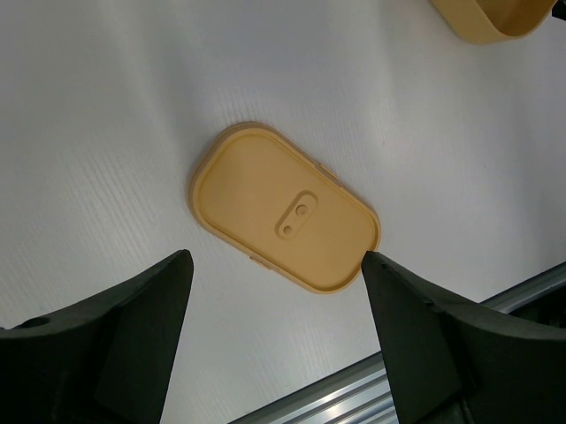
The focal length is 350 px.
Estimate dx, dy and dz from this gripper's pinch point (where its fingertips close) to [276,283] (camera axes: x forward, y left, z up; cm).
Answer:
(17.6, 0.6, -4.5)

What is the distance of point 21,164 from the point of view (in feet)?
0.784

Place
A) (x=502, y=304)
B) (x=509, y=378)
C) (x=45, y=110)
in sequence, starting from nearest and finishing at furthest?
(x=509, y=378) → (x=45, y=110) → (x=502, y=304)

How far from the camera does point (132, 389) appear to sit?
0.289 ft

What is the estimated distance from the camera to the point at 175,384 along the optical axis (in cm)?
32.4

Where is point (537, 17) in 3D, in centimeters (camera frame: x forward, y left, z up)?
(28.8, -21.3, 16.7)

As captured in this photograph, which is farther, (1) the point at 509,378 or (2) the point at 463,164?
(2) the point at 463,164

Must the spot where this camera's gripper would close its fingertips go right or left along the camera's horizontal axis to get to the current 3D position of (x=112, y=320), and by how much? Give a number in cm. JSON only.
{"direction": "left", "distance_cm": 3.7}

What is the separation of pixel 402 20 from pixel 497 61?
11.3cm

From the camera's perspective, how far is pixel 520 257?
41.7 cm

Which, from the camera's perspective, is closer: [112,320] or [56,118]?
[112,320]

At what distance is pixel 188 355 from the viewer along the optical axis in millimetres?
319

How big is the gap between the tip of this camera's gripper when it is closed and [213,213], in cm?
14.6

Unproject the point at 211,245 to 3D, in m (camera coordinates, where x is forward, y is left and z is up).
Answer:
(0.296, 0.062, -0.026)

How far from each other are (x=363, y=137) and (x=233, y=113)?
11.8 cm

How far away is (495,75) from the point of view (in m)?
0.333

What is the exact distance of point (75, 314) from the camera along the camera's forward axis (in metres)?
0.078

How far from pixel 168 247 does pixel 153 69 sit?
13.8 centimetres

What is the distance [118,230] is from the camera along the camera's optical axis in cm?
27.1

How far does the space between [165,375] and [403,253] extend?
0.297m

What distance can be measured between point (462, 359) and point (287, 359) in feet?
1.010

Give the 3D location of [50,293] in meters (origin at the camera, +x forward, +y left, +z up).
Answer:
(0.268, 0.184, -0.062)

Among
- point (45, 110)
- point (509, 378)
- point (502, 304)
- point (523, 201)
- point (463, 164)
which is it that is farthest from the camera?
point (502, 304)

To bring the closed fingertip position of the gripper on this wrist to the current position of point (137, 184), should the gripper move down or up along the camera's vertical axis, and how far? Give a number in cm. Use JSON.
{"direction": "up", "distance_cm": 4.3}

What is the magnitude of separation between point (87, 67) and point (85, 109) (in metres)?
0.028

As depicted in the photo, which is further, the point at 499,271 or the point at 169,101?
the point at 499,271

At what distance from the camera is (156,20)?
239 mm
